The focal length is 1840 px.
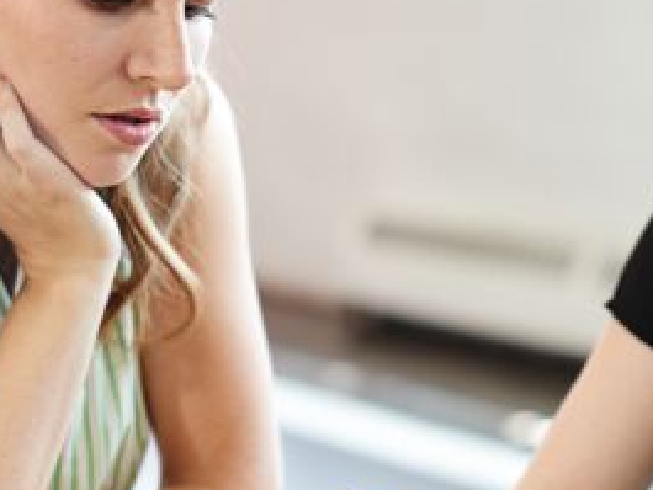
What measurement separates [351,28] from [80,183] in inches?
131

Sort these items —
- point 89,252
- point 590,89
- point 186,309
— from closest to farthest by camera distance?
point 89,252, point 186,309, point 590,89

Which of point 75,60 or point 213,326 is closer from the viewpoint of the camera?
point 75,60

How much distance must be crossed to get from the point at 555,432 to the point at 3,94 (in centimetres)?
63

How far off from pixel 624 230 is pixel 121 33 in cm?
300

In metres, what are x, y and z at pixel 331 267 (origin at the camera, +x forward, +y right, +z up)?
(4.47, 0.01, -0.05)

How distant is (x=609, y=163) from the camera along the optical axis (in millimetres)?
3740

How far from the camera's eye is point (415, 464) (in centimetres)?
349

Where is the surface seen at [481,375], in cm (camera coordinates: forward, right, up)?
(407, 35, -29)

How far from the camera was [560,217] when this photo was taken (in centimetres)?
387

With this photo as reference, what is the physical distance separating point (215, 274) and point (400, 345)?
3.15 m

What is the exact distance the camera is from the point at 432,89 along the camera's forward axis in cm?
412

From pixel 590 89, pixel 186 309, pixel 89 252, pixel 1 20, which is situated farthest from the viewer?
pixel 590 89

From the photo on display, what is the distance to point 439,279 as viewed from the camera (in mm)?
4162

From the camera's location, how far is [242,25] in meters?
4.47

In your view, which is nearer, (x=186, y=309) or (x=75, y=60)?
(x=75, y=60)

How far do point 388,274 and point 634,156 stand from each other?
2.71 ft

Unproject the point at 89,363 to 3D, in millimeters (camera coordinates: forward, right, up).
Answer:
(1065, -137, -69)

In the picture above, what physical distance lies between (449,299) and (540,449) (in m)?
2.80

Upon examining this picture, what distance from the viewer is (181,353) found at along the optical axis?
4.00ft

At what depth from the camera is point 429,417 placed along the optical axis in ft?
12.3

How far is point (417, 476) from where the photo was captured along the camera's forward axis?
344 centimetres

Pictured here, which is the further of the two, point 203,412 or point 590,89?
point 590,89
